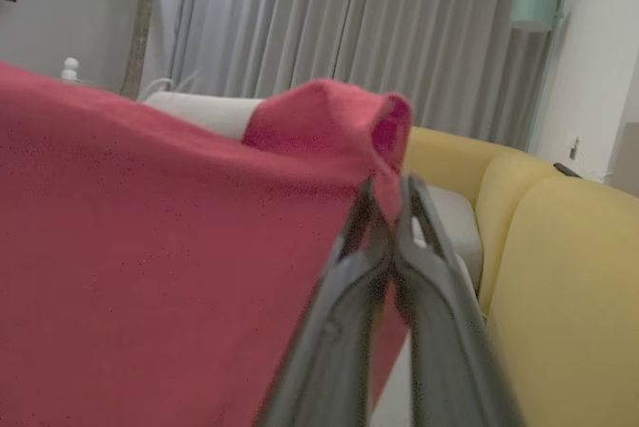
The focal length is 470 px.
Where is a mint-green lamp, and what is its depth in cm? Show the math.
Position in the image: (534, 5)
Endpoints: (511, 11), (558, 11)
Apparent span = 558 - 511 = 47 px
True span ~ 28.9 cm
Depth = focal length * true span / apparent span = 470 * 28.9 / 47 = 289.0 cm
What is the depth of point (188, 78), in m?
3.873
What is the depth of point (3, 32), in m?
2.426
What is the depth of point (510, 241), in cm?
141.6
